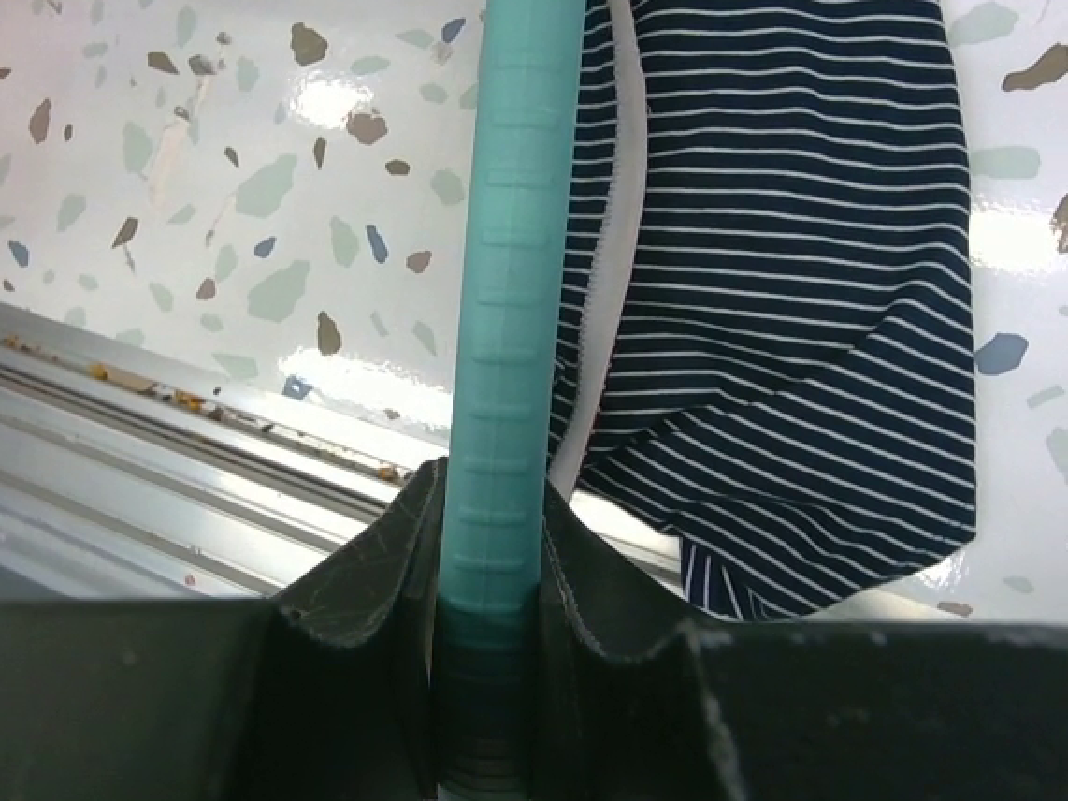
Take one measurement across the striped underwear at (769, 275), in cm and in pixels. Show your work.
True size ≈ 10.5 cm
Opposite edges: (629, 275), (969, 275)
Size in the image = 969 - 629 = 340 px
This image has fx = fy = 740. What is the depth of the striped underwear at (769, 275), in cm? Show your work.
Depth = focal length × true size / size in the image = 740 × 10.5 / 340 = 22.9 cm
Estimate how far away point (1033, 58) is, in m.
0.225
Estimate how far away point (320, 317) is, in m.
0.307
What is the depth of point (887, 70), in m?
0.228
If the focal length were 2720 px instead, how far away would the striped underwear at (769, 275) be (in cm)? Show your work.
Depth = focal length × true size / size in the image = 2720 × 10.5 / 340 = 84.0 cm
